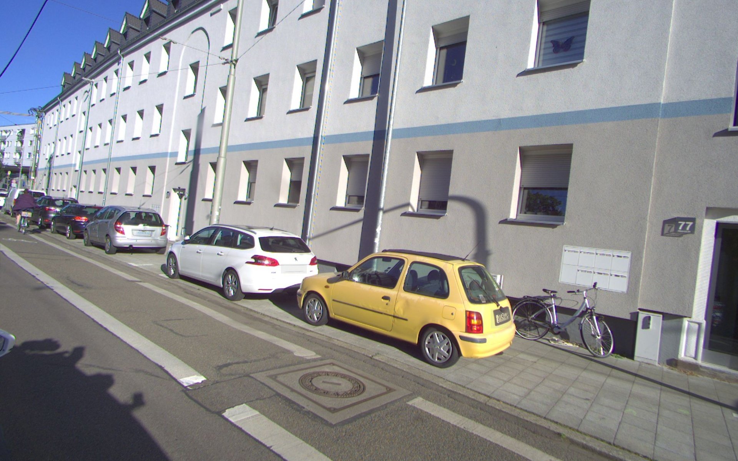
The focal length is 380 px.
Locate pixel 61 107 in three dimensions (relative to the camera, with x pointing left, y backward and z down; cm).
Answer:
(2958, -3631, -1229)

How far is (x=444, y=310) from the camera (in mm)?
4911

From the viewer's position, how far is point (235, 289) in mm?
7501

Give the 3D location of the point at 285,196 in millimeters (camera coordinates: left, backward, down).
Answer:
(2893, -12880, -1448)

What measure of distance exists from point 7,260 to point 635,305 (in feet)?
43.0

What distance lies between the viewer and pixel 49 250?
39.4 feet

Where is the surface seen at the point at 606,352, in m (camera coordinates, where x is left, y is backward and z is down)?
(-4.15, -6.69, 1.89)

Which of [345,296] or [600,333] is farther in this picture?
[600,333]

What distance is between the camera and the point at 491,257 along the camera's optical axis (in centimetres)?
807

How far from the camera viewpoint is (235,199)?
1443 centimetres

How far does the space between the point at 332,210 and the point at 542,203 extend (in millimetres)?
5675

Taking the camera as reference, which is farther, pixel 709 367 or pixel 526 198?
pixel 526 198

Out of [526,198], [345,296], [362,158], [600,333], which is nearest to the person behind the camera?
[345,296]

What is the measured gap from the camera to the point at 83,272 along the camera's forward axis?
8802 millimetres

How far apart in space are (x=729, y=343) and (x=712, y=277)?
1872 mm

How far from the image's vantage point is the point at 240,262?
749 cm

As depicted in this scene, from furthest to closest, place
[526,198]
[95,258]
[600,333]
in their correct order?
[95,258], [526,198], [600,333]

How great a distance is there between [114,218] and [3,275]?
583 cm

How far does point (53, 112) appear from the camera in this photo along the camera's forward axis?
129 ft

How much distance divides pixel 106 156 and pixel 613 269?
2832 cm

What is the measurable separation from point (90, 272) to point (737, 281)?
1347cm

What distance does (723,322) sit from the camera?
23.2 feet
